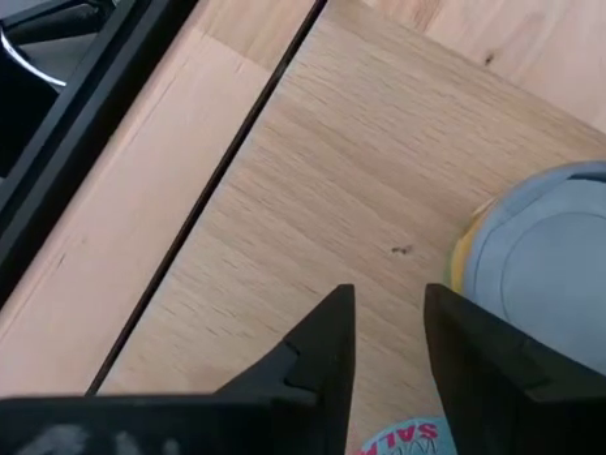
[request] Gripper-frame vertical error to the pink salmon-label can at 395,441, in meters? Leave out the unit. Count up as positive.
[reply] -0.052
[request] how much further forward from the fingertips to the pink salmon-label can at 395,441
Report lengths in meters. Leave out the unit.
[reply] 0.005
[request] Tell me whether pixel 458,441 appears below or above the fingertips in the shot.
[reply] below
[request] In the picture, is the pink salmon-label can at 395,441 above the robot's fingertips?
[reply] no
